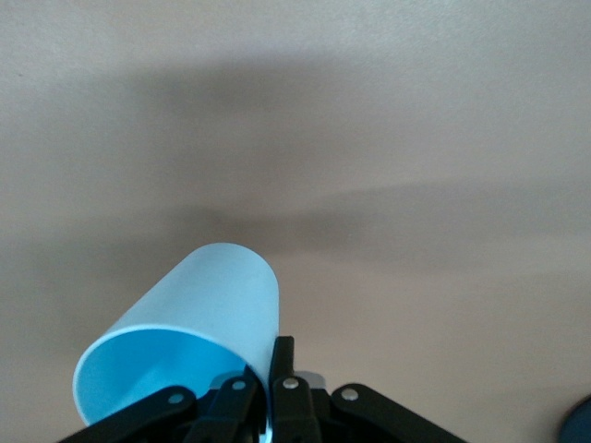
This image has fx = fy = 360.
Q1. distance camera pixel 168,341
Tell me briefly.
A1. Close to 183 millimetres.

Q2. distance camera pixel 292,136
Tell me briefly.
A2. Close to 247 millimetres.

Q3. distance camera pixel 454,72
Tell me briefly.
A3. Close to 222 millimetres.

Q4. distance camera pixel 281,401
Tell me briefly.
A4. Close to 107 millimetres.

